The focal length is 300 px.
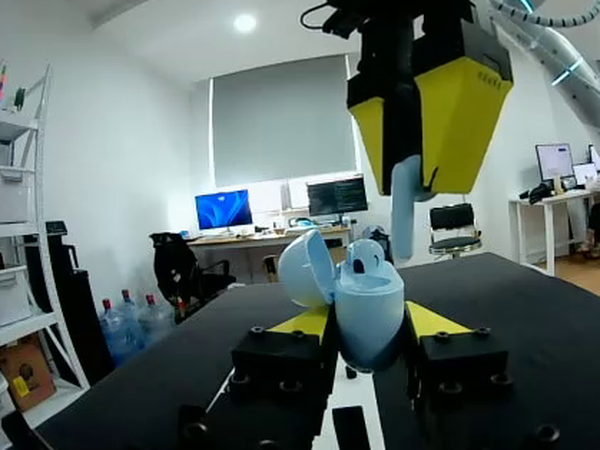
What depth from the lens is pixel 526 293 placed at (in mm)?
361

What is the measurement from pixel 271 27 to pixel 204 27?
1.887ft

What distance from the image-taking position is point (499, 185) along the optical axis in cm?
229.4

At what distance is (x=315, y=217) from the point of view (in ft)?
8.643

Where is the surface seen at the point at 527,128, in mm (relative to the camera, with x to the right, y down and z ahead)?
(2137, -898, 2161)

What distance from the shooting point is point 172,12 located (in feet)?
5.599

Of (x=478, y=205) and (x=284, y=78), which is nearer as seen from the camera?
(x=478, y=205)

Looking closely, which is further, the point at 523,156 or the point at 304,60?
the point at 304,60

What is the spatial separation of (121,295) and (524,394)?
8.188ft

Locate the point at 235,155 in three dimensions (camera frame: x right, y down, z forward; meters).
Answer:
(-0.656, -0.665, 2.903)

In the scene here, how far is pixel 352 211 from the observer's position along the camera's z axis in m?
2.515

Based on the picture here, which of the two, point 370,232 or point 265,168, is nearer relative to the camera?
point 370,232

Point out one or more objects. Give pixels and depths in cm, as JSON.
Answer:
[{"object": "pale-blue earbud", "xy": [403, 207], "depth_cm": 8.8}]

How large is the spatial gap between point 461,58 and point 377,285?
7.1 centimetres

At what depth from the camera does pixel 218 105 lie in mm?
2931

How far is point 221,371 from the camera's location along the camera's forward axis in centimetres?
33.8

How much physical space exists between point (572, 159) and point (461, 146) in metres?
3.202

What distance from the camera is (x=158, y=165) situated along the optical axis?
2.630 metres
